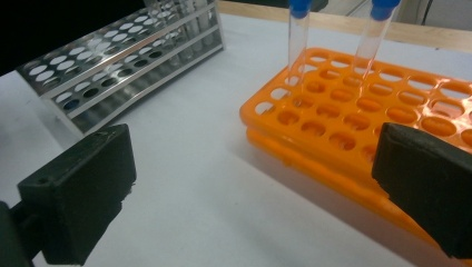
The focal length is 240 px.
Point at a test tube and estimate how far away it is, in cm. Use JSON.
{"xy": [301, 28], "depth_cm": 17.6}
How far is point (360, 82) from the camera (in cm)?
20.8
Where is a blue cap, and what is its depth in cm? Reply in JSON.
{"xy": [377, 13], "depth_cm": 15.4}
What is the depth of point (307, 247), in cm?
17.0
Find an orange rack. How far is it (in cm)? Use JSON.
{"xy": [313, 120], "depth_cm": 18.5}
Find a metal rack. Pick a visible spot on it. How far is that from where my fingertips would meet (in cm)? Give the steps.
Where the fingertips would meet: at (254, 147), depth ≈ 11.2 cm
Metal rack: at (86, 75), depth ≈ 25.3 cm
Forward = object depth - fingertip depth = 25.3 - 11.2 = 14.1 cm
Right of the fingertips ≈ -16.6 cm
Down from the fingertips ≈ -6.8 cm
Distance = √(forward² + right² + down²) = √(14.1² + (-16.6)² + (-6.8)²) = 22.8 cm
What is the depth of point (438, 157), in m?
0.064
